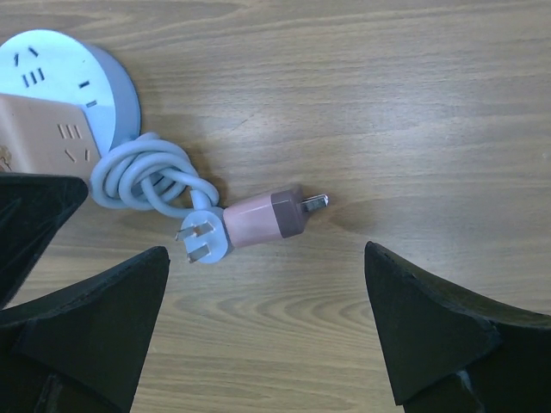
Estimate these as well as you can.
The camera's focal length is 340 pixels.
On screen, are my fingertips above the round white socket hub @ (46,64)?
No.
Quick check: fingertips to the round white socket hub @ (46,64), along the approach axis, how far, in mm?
Approx. 124 mm.
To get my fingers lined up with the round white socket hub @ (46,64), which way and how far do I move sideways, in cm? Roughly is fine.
Looks like 14 cm to the left.
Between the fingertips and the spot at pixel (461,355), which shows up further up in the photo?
In the photo, the fingertips appear further up.
